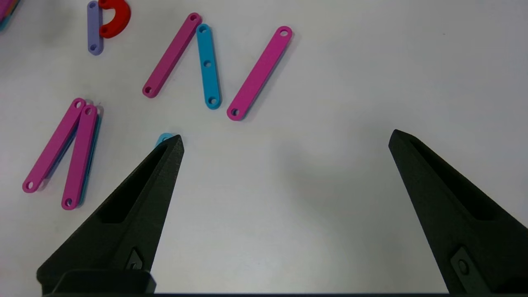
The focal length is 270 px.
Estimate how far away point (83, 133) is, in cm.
32.5
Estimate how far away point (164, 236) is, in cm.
29.3
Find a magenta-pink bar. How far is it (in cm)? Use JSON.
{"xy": [88, 114], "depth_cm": 33.8}
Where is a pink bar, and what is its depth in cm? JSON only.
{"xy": [59, 138], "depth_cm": 32.9}
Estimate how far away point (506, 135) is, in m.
0.267
